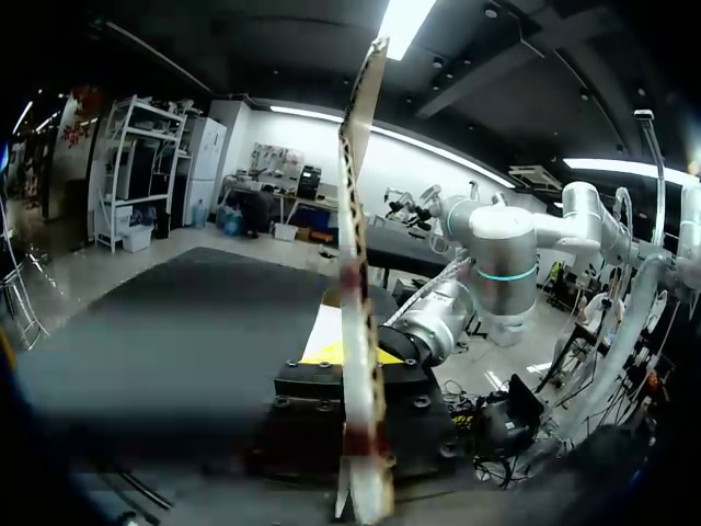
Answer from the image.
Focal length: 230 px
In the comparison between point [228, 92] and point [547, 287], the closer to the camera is point [228, 92].
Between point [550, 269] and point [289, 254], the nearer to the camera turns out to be point [289, 254].
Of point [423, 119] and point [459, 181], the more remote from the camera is point [459, 181].
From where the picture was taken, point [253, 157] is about 4.4 meters away.
